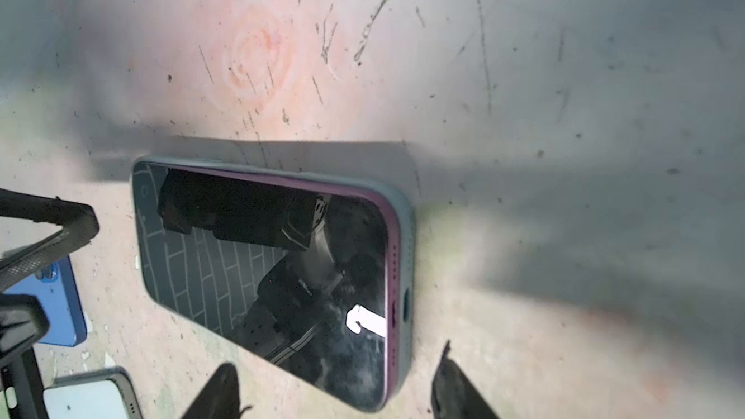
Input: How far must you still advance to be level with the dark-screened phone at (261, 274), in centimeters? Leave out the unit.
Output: 5.3
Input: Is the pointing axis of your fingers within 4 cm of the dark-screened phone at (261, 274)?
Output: Yes.
